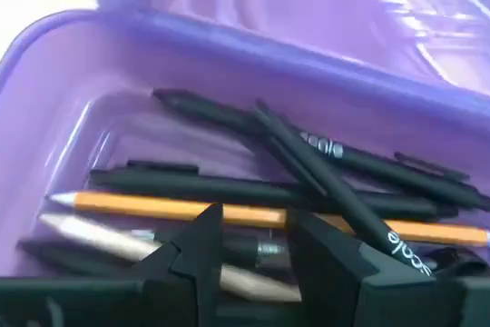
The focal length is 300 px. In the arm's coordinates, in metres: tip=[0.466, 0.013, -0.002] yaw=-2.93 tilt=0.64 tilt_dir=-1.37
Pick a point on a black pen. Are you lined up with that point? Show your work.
Black pen: at (430, 185)
Spot straight below the gripper: (255, 215)
Error right in the picture ≈ 0.071 m
Error up in the picture ≈ 0.012 m
Picture right, in the arm's axes = (cos(yaw), sin(yaw)) = (cos(-2.93), sin(-2.93)) = (-0.978, -0.210)
Picture up, in the arm's axes = (-sin(yaw), cos(yaw)) = (0.210, -0.978)
Move = error right * picture right + error up * picture up = 0.071 * (-0.978, -0.210) + 0.012 * (0.210, -0.978) = (-0.067, -0.027) m
Target = tip + move = (0.466, 0.013) + (-0.067, -0.027) = (0.399, -0.014) m
Length of the move = sqrt((-0.067)^2 + (-0.027)^2) = 0.072 m
Lined up (within 0.02 m)? 0.072 >= 0.02, so no
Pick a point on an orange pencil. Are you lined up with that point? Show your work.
Orange pencil: at (162, 208)
Spot straight below the gripper: (255, 215)
Error right in the picture ≈ -0.034 m
Error up in the picture ≈ 0.002 m
Picture right, in the arm's axes = (cos(yaw), sin(yaw)) = (cos(-2.93), sin(-2.93)) = (-0.978, -0.210)
Picture up, in the arm's axes = (-sin(yaw), cos(yaw)) = (0.210, -0.978)
Move = error right * picture right + error up * picture up = -0.034 * (-0.978, -0.210) + 0.002 * (0.210, -0.978) = (0.034, 0.005) m
Target = tip + move = (0.466, 0.013) + (0.034, 0.005) = (0.500, 0.018) m
Length of the move = sqrt(0.034^2 + 0.005^2) = 0.034 m
Lined up (within 0.02 m)? 0.034 >= 0.02, so no
